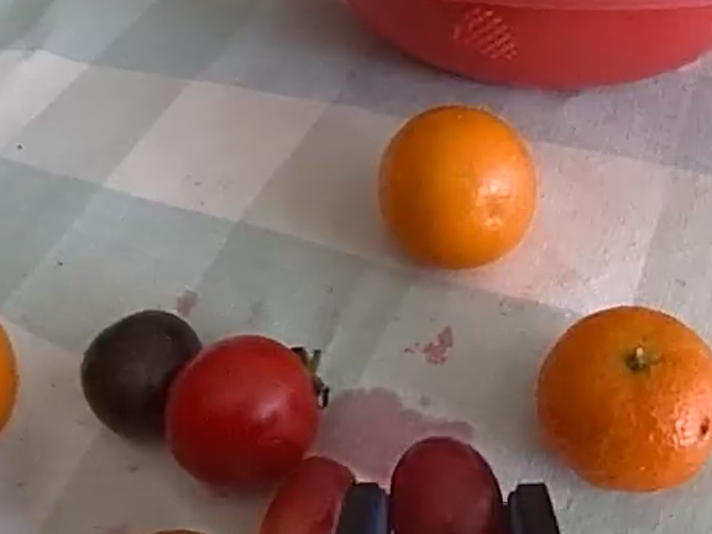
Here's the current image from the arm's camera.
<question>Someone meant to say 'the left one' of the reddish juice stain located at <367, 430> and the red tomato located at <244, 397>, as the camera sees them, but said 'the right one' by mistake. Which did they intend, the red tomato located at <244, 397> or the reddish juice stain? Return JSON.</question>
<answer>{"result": "the red tomato"}</answer>
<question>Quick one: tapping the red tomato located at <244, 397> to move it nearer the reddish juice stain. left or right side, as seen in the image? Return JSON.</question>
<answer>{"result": "left"}</answer>
